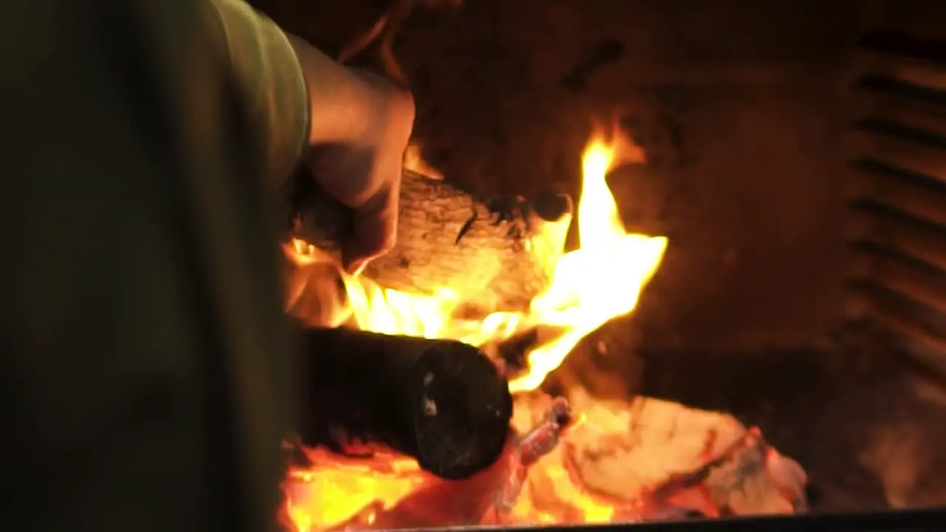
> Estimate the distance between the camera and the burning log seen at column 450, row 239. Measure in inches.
39.2 inches
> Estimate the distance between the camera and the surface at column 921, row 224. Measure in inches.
40.8 inches
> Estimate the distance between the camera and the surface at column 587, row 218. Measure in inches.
41.1 inches
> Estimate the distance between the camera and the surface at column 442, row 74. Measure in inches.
40.0 inches
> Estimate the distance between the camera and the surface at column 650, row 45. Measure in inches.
40.6 inches
